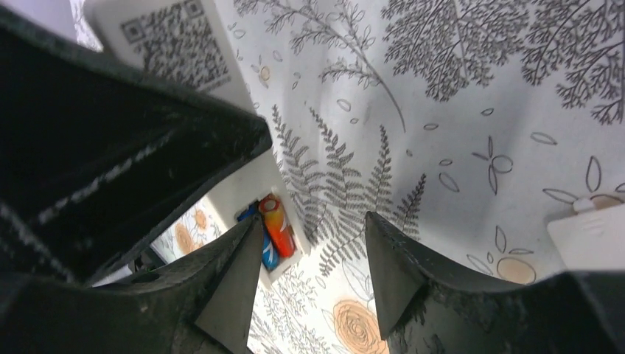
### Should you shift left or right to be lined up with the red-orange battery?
Left.

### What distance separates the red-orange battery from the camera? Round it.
15 cm.

